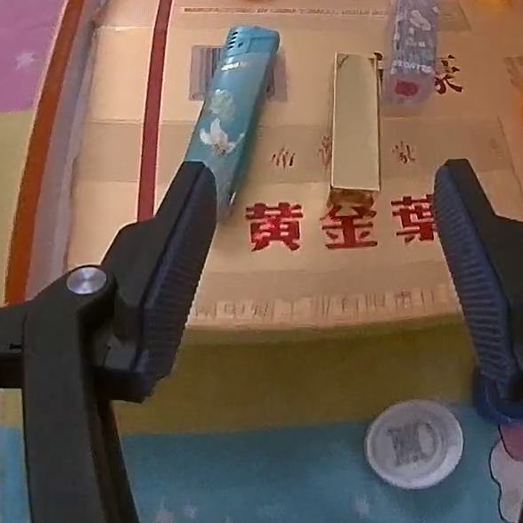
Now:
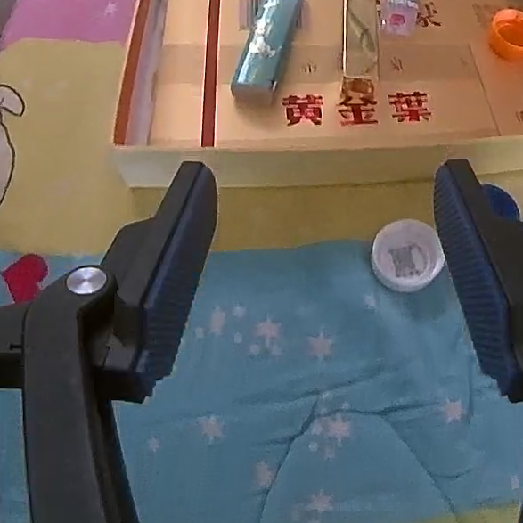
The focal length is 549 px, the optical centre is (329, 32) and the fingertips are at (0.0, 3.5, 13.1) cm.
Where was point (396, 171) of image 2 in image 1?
[401, 321]
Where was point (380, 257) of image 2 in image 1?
[376, 445]
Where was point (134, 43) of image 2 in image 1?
[41, 119]
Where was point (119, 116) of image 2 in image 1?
[18, 233]
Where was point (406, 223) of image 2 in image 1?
[413, 403]
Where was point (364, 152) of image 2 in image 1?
[358, 291]
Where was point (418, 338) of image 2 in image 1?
out of view
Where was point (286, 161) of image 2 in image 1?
[249, 305]
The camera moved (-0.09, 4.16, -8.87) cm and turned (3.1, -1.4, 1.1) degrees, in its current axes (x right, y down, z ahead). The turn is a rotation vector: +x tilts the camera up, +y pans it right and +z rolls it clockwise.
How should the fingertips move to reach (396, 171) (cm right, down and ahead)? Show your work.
In image 1: (401, 321)
Lens distortion: too large to triangulate
Estimated depth ~ 24.1 cm
Right of the camera ~ 3.1 cm
Down from the camera ~ 6.3 cm
From the fingertips = (right, down, depth) - fingertips = (3.1, 6.3, 24.1) - (0.0, 3.5, 13.1) = (3.1, 2.8, 11.0) cm
Between the fingers? no
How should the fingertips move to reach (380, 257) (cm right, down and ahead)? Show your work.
In image 1: (376, 445)
Lens distortion: too large to triangulate
Estimated depth ~ 21.1 cm
Right of the camera ~ 2.1 cm
Down from the camera ~ 9.3 cm
From the fingertips = (right, down, depth) - fingertips = (2.1, 9.3, 21.1) - (0.0, 3.5, 13.1) = (2.1, 5.8, 8.0) cm
Between the fingers? no
